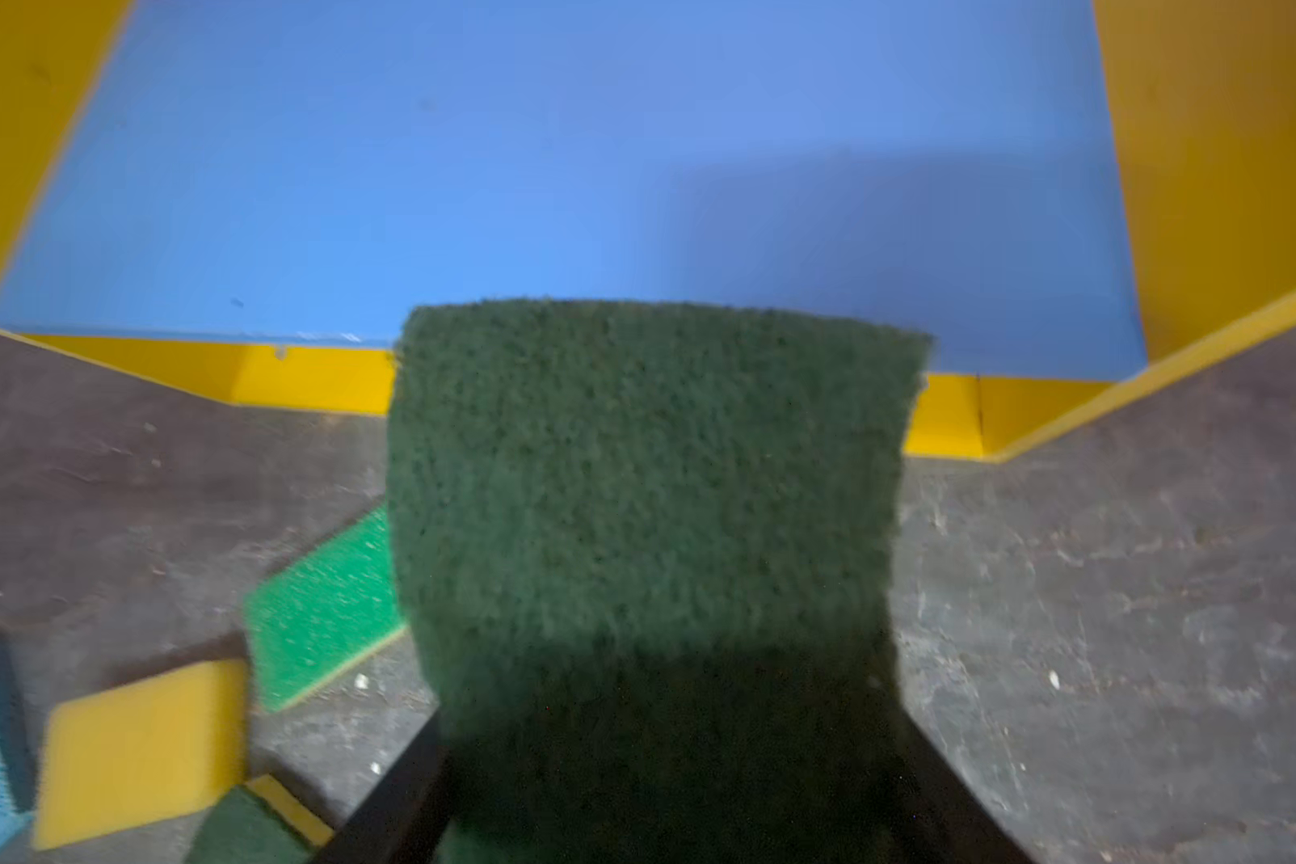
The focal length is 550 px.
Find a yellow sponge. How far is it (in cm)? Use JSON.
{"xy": [145, 744], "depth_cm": 31.0}
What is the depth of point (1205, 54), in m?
0.147
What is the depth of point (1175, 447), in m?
0.279
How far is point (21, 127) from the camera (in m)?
0.276
